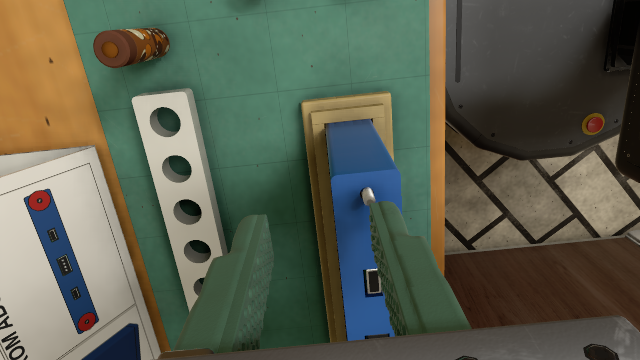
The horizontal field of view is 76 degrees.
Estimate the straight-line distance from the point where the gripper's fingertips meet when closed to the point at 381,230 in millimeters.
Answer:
33

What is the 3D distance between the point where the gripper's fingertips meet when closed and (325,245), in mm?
152

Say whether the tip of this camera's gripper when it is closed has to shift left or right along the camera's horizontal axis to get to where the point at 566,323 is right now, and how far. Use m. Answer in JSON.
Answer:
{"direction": "right", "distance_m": 0.043}

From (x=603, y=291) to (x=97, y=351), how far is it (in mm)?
1166

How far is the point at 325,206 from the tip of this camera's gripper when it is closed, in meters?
0.130

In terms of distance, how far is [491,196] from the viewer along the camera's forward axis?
3.979 feet

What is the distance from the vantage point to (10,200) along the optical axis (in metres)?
0.247

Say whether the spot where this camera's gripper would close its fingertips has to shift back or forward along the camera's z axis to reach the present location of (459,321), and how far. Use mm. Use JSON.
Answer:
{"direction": "back", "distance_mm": 70}

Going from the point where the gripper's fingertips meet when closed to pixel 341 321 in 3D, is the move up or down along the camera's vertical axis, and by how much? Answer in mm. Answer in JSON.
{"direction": "down", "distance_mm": 93}

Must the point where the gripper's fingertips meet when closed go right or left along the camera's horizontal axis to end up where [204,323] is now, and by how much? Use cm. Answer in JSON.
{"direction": "left", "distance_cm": 2.9}

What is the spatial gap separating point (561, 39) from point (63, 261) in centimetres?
90.8

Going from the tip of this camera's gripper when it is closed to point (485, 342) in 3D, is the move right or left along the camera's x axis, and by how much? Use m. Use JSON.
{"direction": "right", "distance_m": 0.028}

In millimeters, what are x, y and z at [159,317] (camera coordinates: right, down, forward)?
(-136, 117, 350)

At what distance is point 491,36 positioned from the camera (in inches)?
31.94

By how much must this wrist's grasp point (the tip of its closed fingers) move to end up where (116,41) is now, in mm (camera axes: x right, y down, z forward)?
(-102, -89, 42)

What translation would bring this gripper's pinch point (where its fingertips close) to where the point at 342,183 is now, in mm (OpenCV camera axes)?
(10, -18, 20)

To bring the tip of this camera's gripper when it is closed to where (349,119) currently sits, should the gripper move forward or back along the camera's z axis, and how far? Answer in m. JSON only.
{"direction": "forward", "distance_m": 0.107}

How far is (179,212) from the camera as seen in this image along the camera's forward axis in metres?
0.305

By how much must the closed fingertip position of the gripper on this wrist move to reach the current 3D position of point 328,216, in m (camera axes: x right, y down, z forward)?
(0.006, 0.006, 0.132)

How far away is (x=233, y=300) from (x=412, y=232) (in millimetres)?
230
